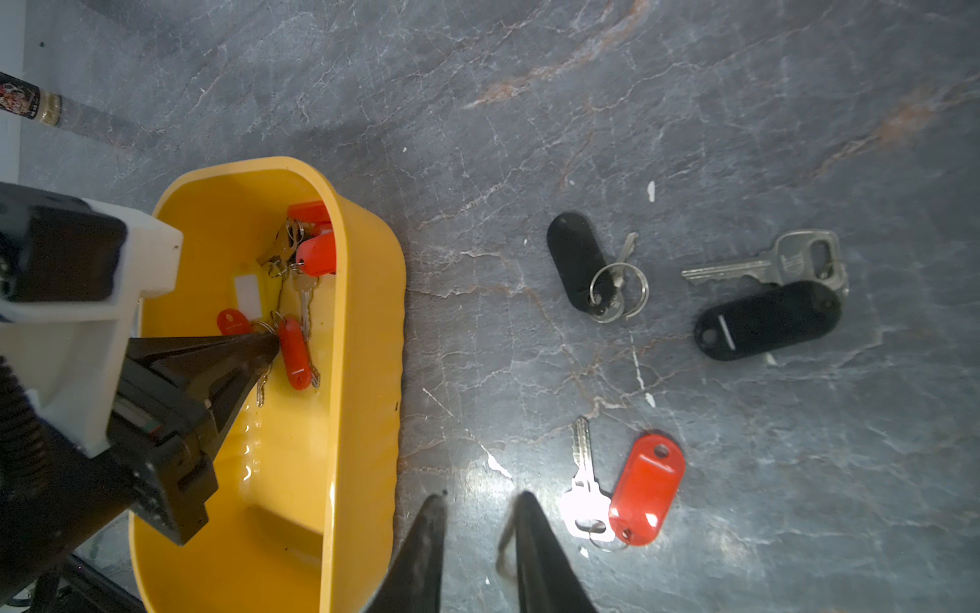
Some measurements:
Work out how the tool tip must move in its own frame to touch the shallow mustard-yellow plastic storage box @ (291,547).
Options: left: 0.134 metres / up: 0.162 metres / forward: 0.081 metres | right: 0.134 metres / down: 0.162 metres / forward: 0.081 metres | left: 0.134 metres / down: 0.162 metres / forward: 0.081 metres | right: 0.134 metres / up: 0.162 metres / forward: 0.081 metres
left: 0.134 metres / down: 0.162 metres / forward: 0.081 metres
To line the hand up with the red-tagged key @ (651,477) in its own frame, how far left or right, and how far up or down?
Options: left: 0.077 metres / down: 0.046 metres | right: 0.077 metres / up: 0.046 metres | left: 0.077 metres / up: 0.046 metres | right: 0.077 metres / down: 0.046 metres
right: 0.077 metres / down: 0.046 metres
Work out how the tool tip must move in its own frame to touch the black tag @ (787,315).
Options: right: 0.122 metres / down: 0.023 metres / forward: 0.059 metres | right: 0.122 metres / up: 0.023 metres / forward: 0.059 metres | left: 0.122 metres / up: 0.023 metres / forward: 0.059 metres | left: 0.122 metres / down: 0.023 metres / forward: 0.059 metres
right: 0.122 metres / up: 0.023 metres / forward: 0.059 metres
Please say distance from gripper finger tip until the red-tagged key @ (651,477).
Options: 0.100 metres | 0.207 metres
0.100 metres
